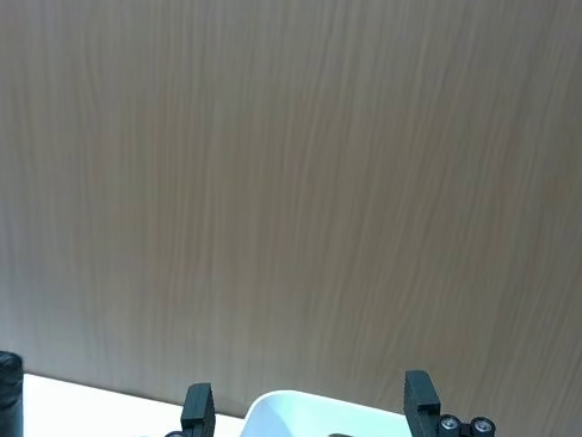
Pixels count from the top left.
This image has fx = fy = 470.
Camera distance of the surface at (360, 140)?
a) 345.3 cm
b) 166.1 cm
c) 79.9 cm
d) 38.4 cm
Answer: d
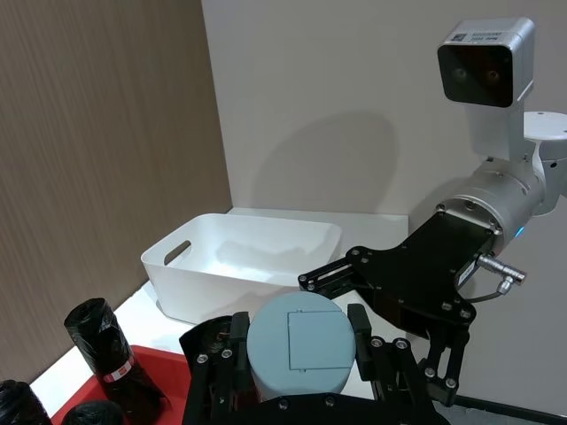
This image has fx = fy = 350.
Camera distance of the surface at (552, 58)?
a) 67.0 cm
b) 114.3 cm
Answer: a
